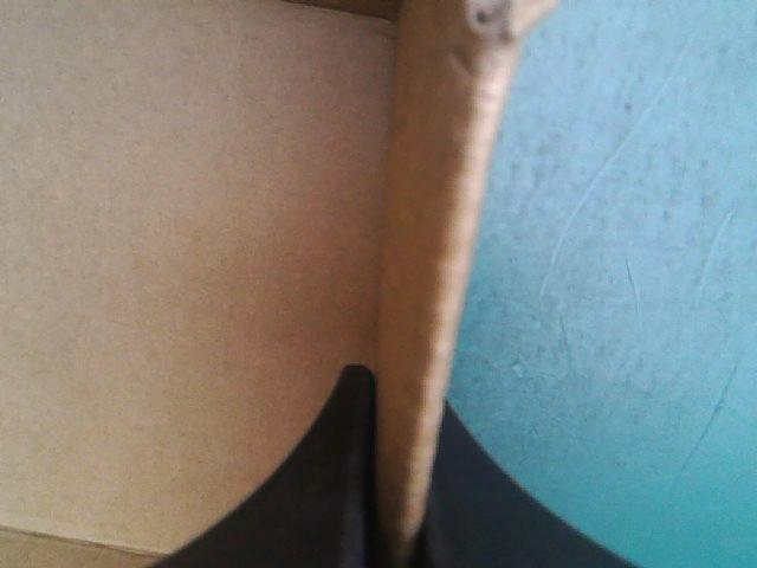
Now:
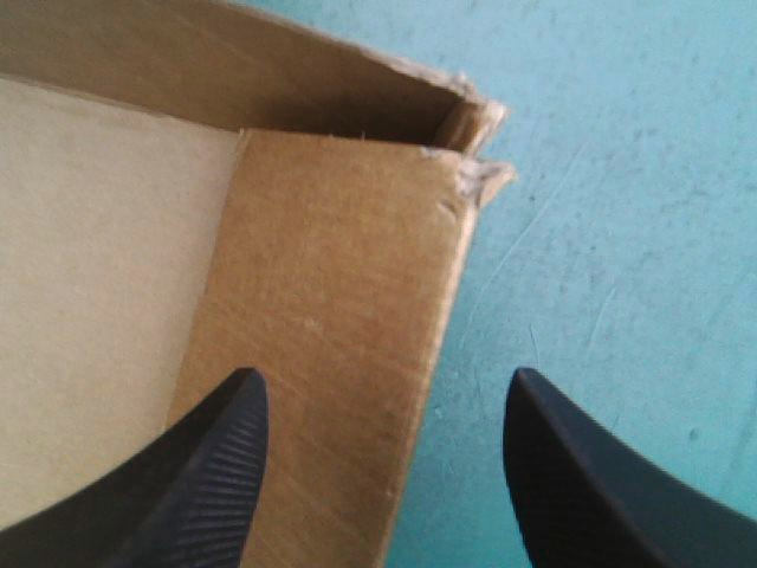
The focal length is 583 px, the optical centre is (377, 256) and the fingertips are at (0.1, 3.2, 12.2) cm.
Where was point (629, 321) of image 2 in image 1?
[750, 251]
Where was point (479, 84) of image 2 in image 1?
out of view
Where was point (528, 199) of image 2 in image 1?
[622, 108]
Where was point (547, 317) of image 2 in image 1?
[647, 251]
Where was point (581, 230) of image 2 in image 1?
[689, 142]
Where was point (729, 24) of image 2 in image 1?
out of view
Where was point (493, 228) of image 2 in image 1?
[580, 146]
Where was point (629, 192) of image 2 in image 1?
[749, 92]
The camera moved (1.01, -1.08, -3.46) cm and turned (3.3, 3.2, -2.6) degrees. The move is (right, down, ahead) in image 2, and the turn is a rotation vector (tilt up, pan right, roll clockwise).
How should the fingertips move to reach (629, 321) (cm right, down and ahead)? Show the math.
In image 1: (750, 251)
Lens distortion: small
With the camera's turn undone = (750, 251) rotated by (-3.3, -3.2, 2.6) degrees = (705, 300)
Parallax in x = 705 − 629 = 76 px
Pixels from centre = 705 − 377 = 328 px
Depth = (focal length × move right − pixels from centre × move ahead) / parallax = (583 × 1.01 − 328 × (-3.46)) / 76 = (588.83 − (-1134.88)) / 76 = 1723.71 / 76 = 22.7 cm
Right of the camera = (x − centre x) × depth / focal length = (629 − 377) × 22.7 / 583 = 9.8 cm
Down from the camera = (y − centre y) × depth / focal length = (321 − 256) × 22.7 / 583 = 2.5 cm
From the fingertips = (right, down, depth) − fingertips = (9.8, 2.5, 22.7) − (0.1, 3.2, 12.2) = (9.7, -0.7, 10.5) cm
Between the fingers? no
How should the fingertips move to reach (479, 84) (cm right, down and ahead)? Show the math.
In image 1: out of view, so can't triangulate
Estimated depth ≈ 22.5 cm
Right of the camera = (x − centre x) × depth / focal length = (479 − 377) × 22.5 / 583 = 3.9 cm
Down from the camera = (y − centre y) × depth / focal length = (84 − 256) × 22.5 / 583 = -6.6 cm
From the fingertips = (right, down, depth) − fingertips = (3.9, -6.6, 22.5) − (0.1, 3.2, 12.2) = (3.8, -9.8, 10.3) cm
Between the fingers? no
